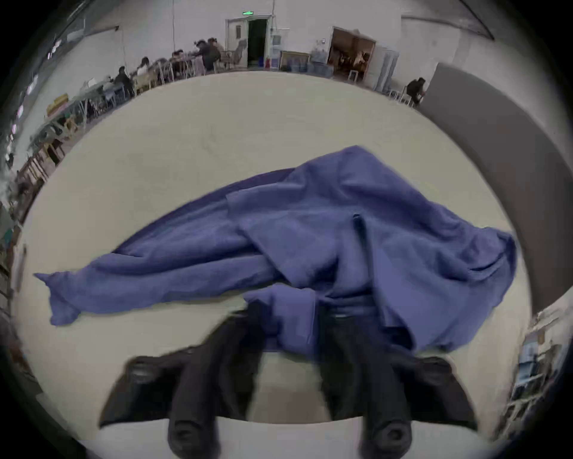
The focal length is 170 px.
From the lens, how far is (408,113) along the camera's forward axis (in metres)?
0.601

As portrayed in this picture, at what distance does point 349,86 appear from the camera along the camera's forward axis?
2.231ft

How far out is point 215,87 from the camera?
0.480 meters

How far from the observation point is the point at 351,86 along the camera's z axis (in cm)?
69.6

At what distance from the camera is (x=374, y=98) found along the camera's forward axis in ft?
1.994
